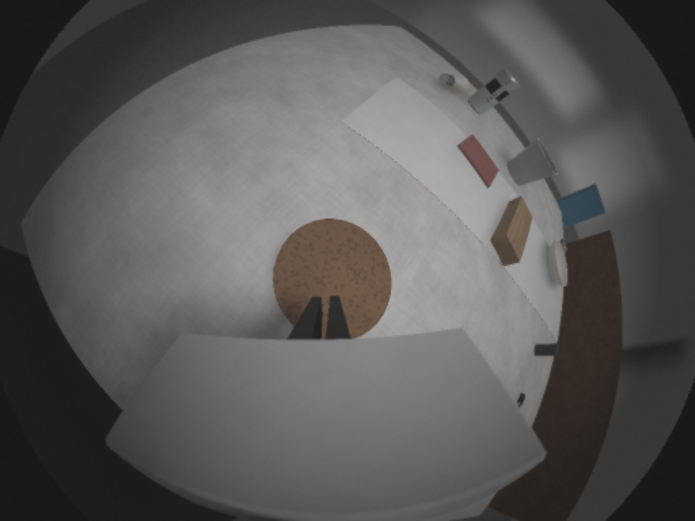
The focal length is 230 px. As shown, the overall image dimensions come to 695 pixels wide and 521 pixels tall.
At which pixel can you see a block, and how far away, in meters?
(512, 232), 0.267 meters

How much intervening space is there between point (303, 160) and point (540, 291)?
0.480 meters

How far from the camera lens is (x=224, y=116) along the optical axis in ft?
0.566

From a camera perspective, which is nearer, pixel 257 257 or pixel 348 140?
pixel 257 257

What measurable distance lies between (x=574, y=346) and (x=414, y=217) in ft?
2.266

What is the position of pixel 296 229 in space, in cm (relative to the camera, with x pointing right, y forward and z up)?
(-4.0, 17.5, 2.4)

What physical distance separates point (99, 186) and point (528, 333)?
0.605 m

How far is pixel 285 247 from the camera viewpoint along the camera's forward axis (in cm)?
16.9

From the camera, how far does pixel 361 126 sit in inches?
9.17

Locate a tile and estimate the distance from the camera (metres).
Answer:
(479, 159), 0.321 metres

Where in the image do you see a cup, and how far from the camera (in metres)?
(531, 164), 0.327 metres

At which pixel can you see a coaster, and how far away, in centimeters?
[333,270], 18.0 centimeters

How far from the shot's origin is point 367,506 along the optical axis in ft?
0.072

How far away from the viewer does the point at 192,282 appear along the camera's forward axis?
0.457 ft

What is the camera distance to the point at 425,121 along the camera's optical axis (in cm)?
29.0

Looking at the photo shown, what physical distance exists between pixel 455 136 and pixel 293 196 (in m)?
0.305

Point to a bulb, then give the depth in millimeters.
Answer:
[455, 83], 339 millimeters

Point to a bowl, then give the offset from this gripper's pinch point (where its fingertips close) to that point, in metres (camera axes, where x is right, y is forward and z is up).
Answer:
[559,261], offset (0.542, 0.257, 0.025)

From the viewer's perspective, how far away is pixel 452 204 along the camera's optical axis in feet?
0.865

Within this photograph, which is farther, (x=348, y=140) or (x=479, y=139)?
(x=479, y=139)

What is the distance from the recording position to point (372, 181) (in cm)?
22.0

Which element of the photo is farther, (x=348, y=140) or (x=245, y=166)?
(x=348, y=140)

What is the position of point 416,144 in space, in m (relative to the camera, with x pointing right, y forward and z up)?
(0.090, 0.263, 0.152)
